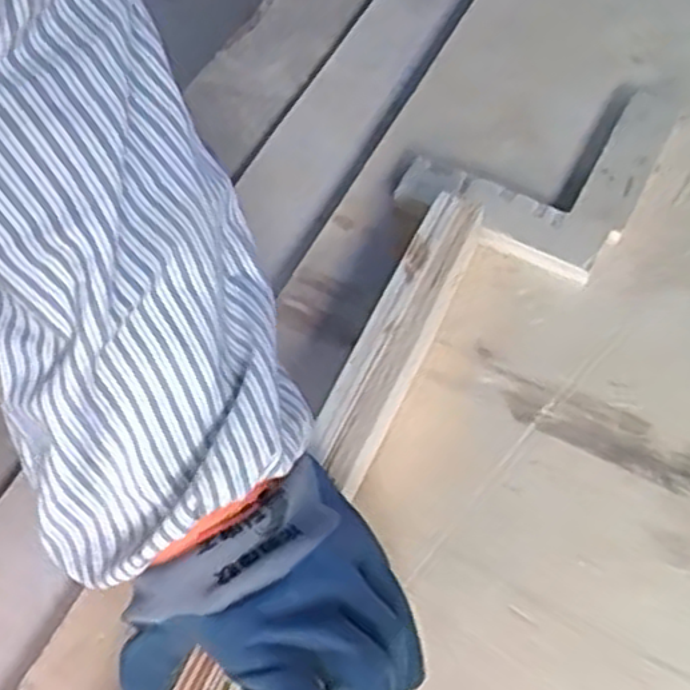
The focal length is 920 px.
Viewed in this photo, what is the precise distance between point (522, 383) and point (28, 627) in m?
0.28

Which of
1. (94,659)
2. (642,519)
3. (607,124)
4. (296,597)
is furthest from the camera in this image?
(607,124)

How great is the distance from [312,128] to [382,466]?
0.796ft

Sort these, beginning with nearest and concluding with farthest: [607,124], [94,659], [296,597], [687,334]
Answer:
[296,597], [94,659], [687,334], [607,124]

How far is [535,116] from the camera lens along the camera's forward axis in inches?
24.35

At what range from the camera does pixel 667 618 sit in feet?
1.41

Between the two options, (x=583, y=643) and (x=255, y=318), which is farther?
(x=583, y=643)

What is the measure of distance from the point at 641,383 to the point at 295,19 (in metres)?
0.35

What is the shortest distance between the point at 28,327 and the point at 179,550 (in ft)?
0.36

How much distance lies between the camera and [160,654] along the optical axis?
366mm

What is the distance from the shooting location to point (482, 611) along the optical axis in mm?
428

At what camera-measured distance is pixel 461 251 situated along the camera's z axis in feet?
1.52

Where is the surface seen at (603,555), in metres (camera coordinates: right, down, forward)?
(0.124, 0.101, 0.446)

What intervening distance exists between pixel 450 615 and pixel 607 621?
0.07 m

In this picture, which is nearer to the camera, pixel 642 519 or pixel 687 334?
pixel 642 519

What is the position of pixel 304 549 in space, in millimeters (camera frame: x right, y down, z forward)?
(-16, 81, 365)

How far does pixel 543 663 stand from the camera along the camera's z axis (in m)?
0.42

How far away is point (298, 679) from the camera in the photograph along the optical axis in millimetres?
332

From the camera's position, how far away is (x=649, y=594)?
43.6cm

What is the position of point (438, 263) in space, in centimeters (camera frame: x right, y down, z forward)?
(4.7, -4.1, 46.4)

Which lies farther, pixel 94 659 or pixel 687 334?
pixel 687 334

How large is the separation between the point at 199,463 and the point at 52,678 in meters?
0.14

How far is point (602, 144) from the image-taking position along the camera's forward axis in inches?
22.32
